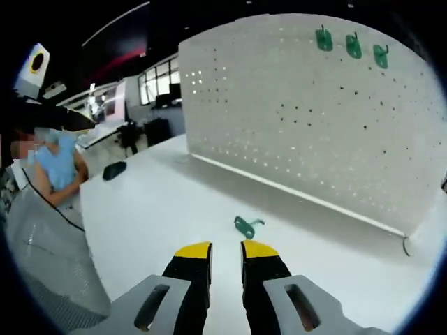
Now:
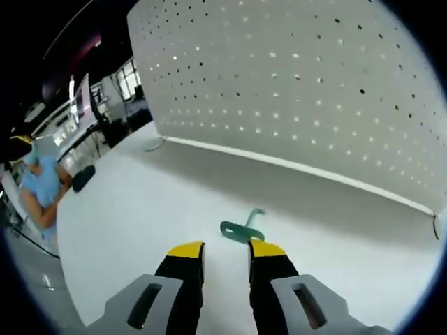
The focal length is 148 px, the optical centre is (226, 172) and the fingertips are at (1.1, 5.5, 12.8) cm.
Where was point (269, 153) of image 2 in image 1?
[275, 181]
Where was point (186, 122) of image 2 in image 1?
[215, 147]
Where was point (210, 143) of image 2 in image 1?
[231, 166]
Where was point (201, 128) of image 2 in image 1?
[224, 153]
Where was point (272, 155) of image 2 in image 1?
[276, 182]
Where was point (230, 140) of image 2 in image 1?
[246, 167]
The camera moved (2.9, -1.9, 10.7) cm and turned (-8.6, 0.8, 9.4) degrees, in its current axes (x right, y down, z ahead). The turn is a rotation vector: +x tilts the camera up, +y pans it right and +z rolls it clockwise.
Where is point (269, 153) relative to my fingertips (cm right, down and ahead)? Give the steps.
Match in image 1: (275, 181)
Lens distortion: small
Corrected for the turn = (275, 181) rotated by (8.6, -0.8, -9.4) degrees = (272, 151)
Disparity in x = 272 − 269 = 3 px, too small to triangulate
Depth by eye ≈ 21.1 cm
Right of the camera ≈ 6.5 cm
Down from the camera ≈ -2.8 cm
Offset = (right, down, depth) − fingertips = (6.5, -2.8, 21.1) − (1.1, 5.5, 12.8) = (5.4, -8.3, 8.3) cm
Would closing now pinch that exact spot? no
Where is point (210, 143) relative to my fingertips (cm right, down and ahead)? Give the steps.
Match in image 1: (231, 166)
Lens distortion: small
Corrected for the turn = (231, 166) rotated by (8.6, -0.8, -9.4) degrees = (226, 143)
Disparity in x = 226 − 210 = 16 px
Pixels from centre = 226 − 226 = 0 px
Depth = (focal length × move right − pixels from centre × move ahead) / disparity = (148 × 2.9 − 0 × 10.7) / 16 = (429.2 − 0) / 16 = 429.2 / 16 = 26.8 cm
Right of the camera = (x − centre x) × depth / focal length = (210 − 226) × 26.8 / 148 = -2.9 cm
Down from the camera = (y − centre y) × depth / focal length = (143 − 172) × 26.8 / 148 = -5.3 cm
Offset = (right, down, depth) − fingertips = (-2.9, -5.3, 26.8) − (1.1, 5.5, 12.8) = (-4.0, -10.8, 14.0) cm
Would closing now pinch that exact spot? no
